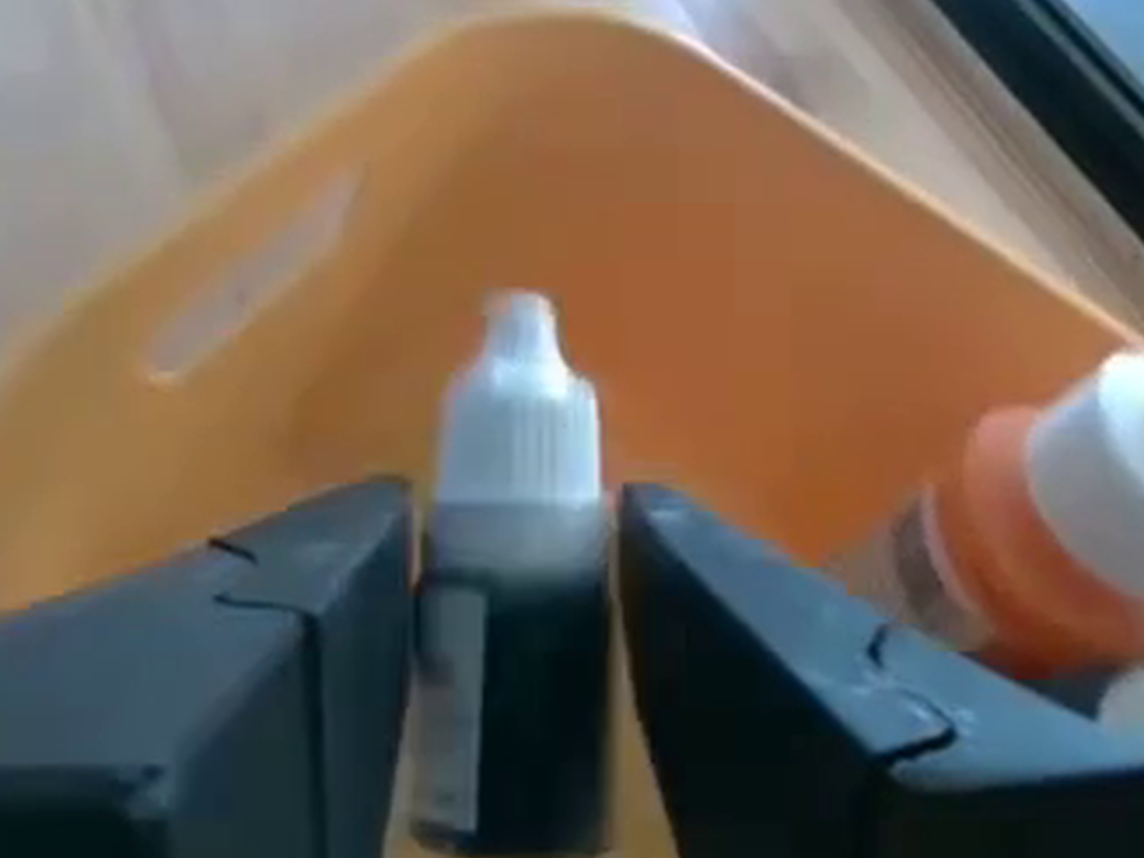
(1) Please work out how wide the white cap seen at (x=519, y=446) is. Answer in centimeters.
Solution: 1.4 cm
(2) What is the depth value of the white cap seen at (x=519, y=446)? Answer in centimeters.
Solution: 10.1 cm
